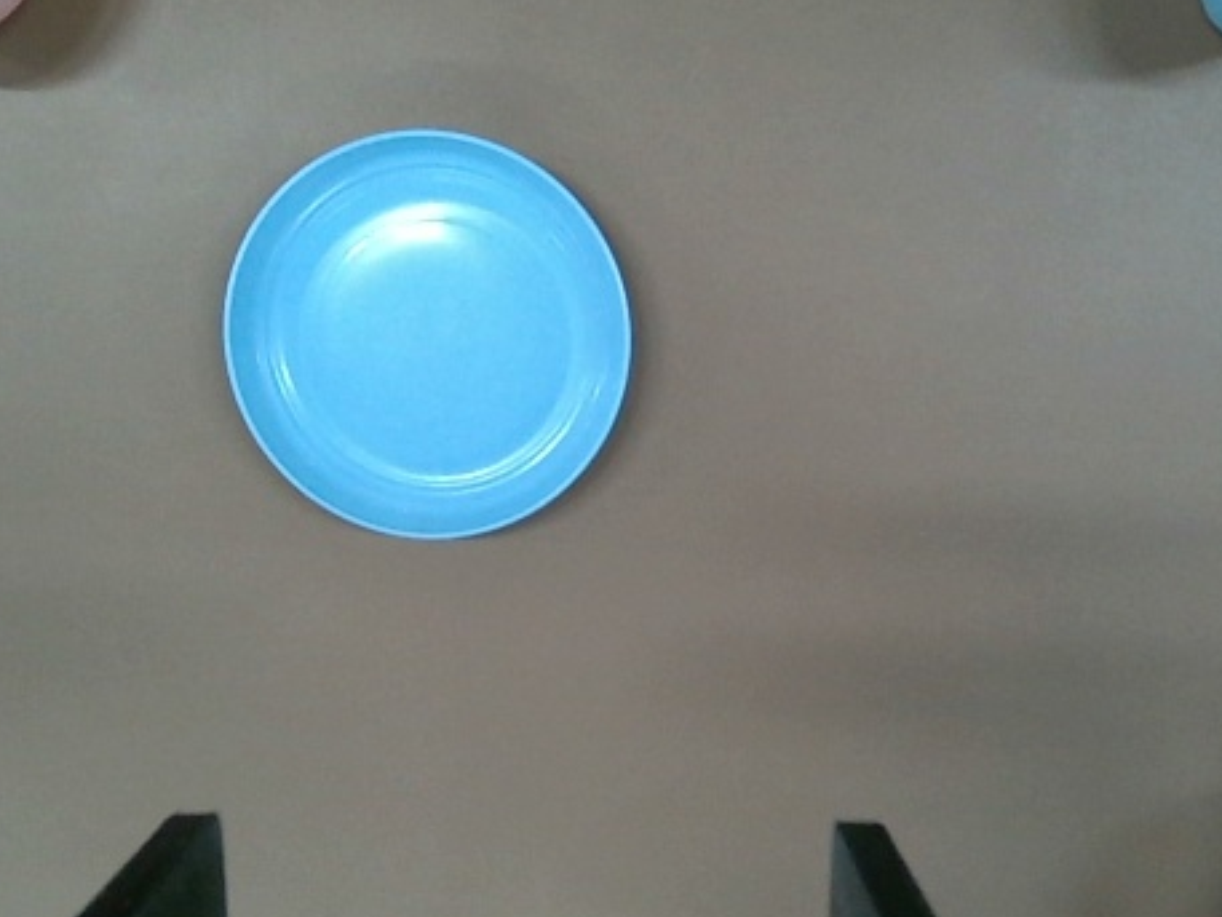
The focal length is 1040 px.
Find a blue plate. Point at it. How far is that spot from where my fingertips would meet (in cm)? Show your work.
Where the fingertips would meet: at (537, 846), depth ≈ 16.4 cm
Blue plate: at (426, 330), depth ≈ 52.2 cm
Ahead = object depth − fingertip depth = 52.2 − 16.4 = 35.8 cm
Right of the fingertips ≈ -8.0 cm
Down from the fingertips ≈ -13.0 cm
Straight-line distance = √(ahead² + right² + down²) = √(35.8² + (-8.0)² + (-13.0)²) = 38.9 cm
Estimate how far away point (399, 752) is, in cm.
57.1
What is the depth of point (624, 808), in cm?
57.7
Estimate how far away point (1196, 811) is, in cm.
57.6
